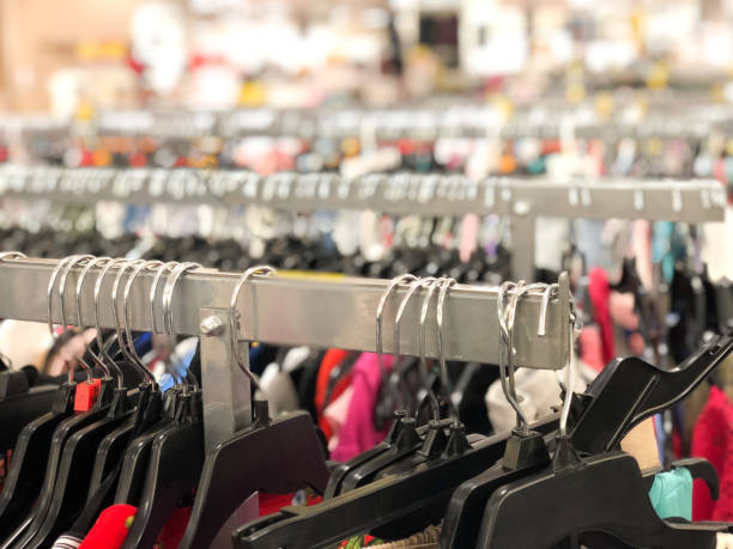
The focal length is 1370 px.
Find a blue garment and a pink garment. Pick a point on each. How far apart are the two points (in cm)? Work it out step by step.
Blue garment: pixel (672, 494), depth ≈ 150.4 cm
Pink garment: pixel (362, 409), depth ≈ 181.9 cm
Gap in the image plane ≈ 34.8 cm
Depth gap = 181.9 − 150.4 = 31.5 cm
Straight-line distance = √(gap in the image plane² + depth gap²) = √(34.8² + 31.5²) = 46.9 cm
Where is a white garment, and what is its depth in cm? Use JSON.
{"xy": [532, 395], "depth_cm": 178.0}
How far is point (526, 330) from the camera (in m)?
1.329
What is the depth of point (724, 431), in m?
1.744
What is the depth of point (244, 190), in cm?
234.7
